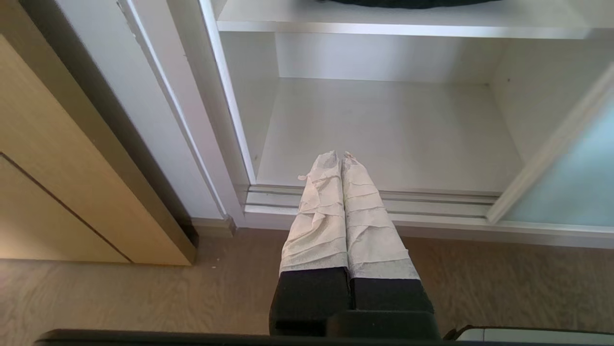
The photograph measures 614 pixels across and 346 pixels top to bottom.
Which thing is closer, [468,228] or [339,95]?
[468,228]

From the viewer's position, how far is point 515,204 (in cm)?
76.0

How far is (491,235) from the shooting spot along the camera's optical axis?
2.813 ft

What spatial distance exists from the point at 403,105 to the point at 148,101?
2.860ft

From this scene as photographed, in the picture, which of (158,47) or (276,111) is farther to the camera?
(276,111)

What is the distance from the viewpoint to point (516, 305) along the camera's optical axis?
77.5 cm

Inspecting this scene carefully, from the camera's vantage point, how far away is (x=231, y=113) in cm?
69.7

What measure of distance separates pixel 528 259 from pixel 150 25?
1016 millimetres

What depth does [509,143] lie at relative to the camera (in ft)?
3.30

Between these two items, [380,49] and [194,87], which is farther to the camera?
[380,49]

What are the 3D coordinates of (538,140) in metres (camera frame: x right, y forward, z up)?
(0.642, 0.863, 0.104)

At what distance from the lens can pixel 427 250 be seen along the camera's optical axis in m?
0.87

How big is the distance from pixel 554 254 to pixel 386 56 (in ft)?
2.65

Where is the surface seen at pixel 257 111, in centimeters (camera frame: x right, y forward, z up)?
(-14.4, 88.3, 18.6)

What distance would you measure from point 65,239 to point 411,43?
1190mm

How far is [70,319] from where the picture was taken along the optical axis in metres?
0.80

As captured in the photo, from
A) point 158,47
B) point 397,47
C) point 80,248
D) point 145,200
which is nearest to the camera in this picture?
point 158,47

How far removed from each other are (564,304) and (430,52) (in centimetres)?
85.3

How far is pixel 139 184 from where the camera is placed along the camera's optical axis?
1.850 feet

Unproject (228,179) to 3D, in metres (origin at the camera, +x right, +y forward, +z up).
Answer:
(-0.183, 0.715, -0.003)

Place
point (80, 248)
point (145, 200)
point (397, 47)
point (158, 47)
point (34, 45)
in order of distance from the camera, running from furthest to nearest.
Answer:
point (397, 47) → point (80, 248) → point (145, 200) → point (158, 47) → point (34, 45)

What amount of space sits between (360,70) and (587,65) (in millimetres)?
670

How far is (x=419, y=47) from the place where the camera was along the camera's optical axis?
108.9 centimetres
